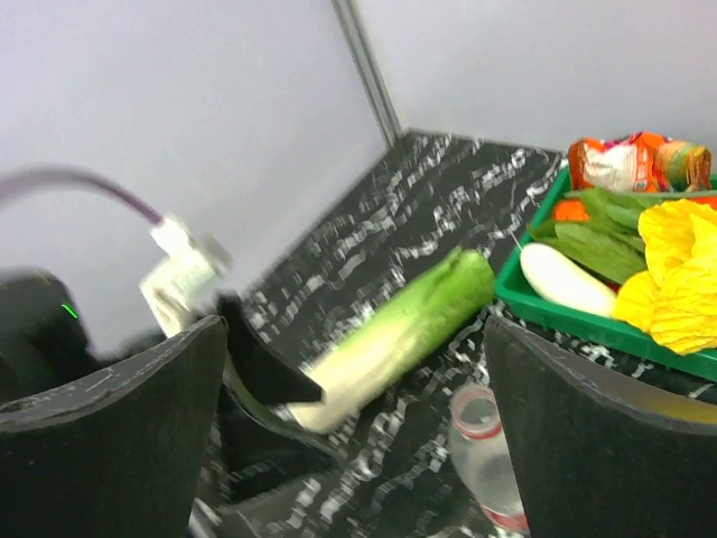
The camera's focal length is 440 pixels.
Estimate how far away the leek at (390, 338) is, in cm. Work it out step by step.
Real span ~ 7.7 cm
Edges: (372, 316), (413, 366)
Apparent span = sqrt((413 - 372)**2 + (366 - 316)**2) = 65 px
Depth = focal length * real span / apparent span = 440 * 7.7 / 65 = 52.1 cm
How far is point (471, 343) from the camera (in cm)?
54.8
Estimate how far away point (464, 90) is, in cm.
75.6
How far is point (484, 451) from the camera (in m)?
0.270
